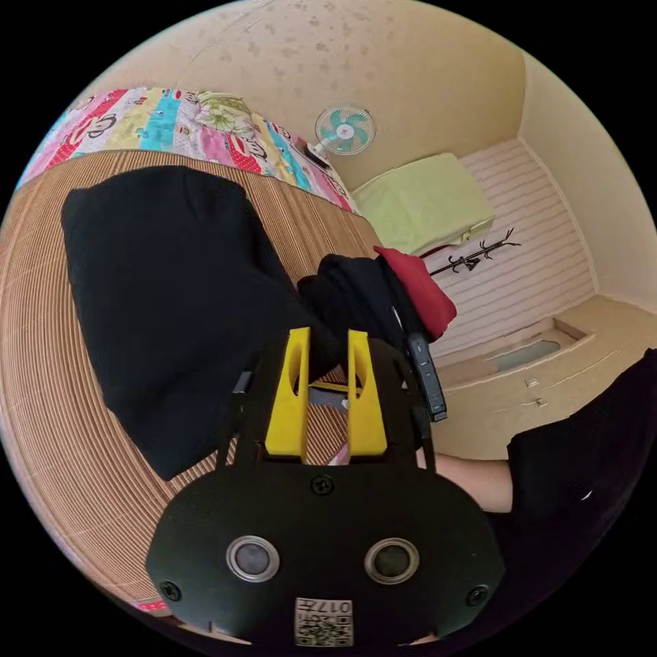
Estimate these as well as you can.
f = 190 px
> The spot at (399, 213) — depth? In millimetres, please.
Roughly 1684 millimetres
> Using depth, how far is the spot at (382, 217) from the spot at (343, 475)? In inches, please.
Roughly 86.2 inches
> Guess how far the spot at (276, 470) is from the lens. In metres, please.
Roughly 0.050 metres
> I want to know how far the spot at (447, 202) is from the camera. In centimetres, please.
Roughly 148.2 centimetres
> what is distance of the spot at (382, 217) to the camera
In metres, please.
Roughly 1.757 metres
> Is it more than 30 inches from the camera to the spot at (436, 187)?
Yes
